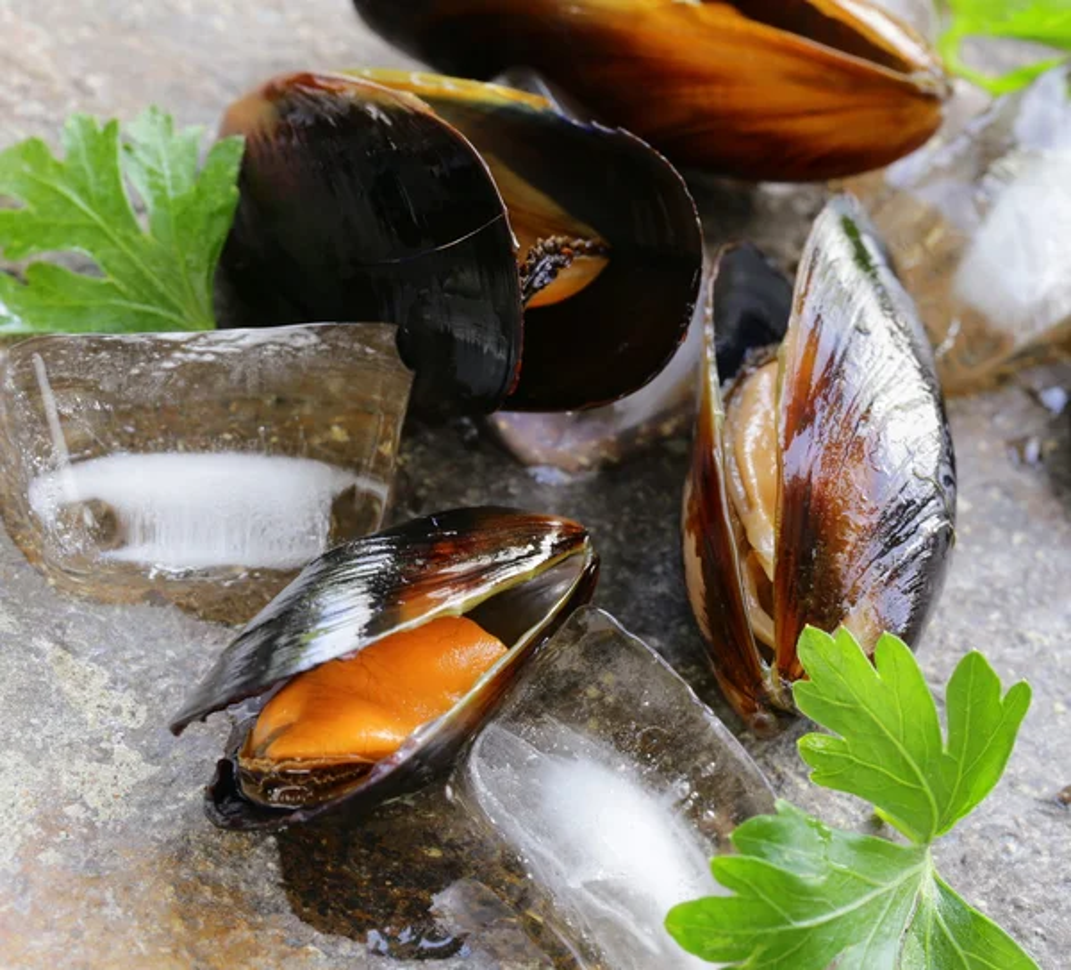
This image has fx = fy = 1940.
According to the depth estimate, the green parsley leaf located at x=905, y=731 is 191 mm from the camera.
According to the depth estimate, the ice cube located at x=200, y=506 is 218 mm from the camera.
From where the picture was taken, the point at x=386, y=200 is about 215 mm away.
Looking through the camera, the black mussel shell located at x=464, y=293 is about 214 mm away.
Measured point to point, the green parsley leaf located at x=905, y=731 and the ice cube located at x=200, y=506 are 82 mm apart.
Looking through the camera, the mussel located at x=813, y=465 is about 209 mm away.
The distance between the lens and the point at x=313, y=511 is 220 mm.
